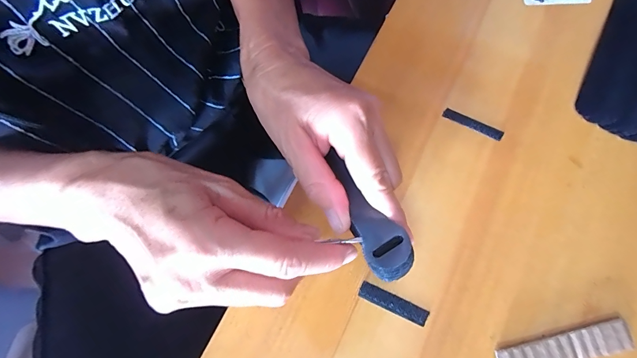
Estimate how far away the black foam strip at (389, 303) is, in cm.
22.1
